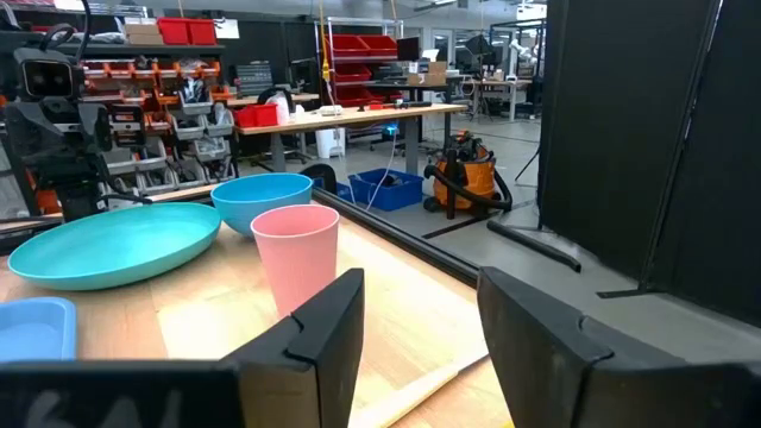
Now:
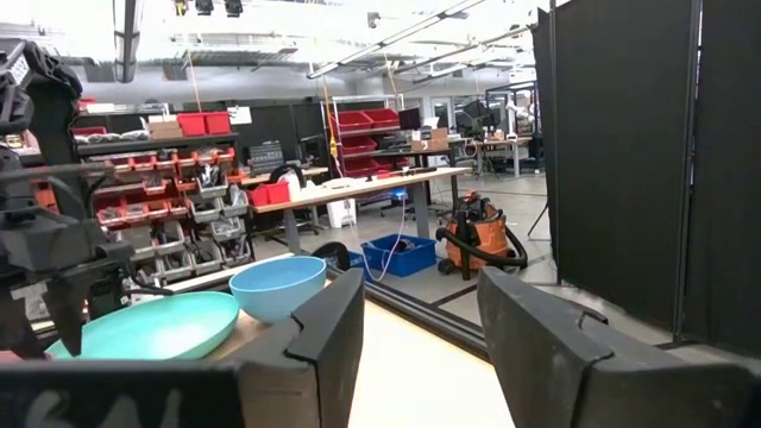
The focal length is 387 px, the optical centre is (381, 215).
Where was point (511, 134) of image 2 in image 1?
[511, 76]
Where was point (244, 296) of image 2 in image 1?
[226, 207]
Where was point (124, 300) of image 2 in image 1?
[100, 205]
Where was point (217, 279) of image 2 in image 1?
[198, 193]
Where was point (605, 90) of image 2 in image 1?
[617, 32]
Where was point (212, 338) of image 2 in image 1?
[191, 246]
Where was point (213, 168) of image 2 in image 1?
[197, 82]
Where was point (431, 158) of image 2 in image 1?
[426, 93]
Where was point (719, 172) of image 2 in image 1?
[715, 129]
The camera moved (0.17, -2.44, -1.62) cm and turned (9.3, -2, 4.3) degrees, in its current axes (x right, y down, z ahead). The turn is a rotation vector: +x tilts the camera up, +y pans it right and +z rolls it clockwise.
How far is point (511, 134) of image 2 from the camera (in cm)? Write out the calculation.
Match in image 1: (511, 76)
Lens distortion: small
Corrected for the turn = (511, 76) rotated by (-9.3, 2, -4.3) degrees = (512, 133)
Shift in x = 512 - 511 = 1 px, too small to triangulate
Depth by eye ≈ 527.3 cm
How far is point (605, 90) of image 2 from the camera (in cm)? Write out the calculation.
Match in image 1: (617, 32)
Lens distortion: small
Corrected for the turn = (617, 32) rotated by (-9.3, 2, -4.3) degrees = (608, 85)
Shift in y = 85 - 90 = -5 px, too small to triangulate
Depth by eye ≈ 178.1 cm
